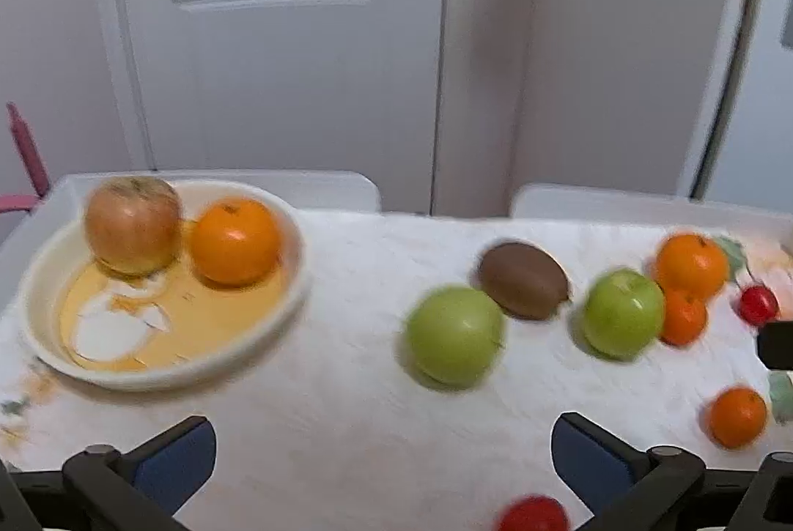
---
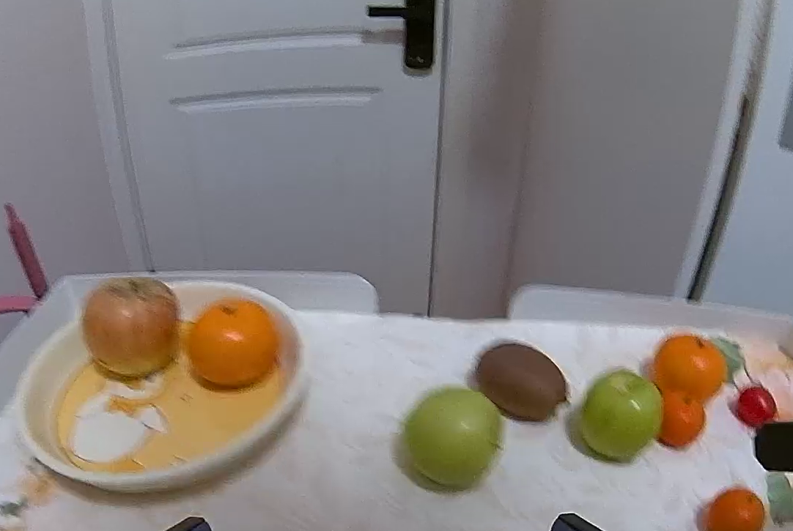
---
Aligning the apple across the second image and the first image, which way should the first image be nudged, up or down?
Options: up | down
down
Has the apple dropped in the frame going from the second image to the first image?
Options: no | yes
no
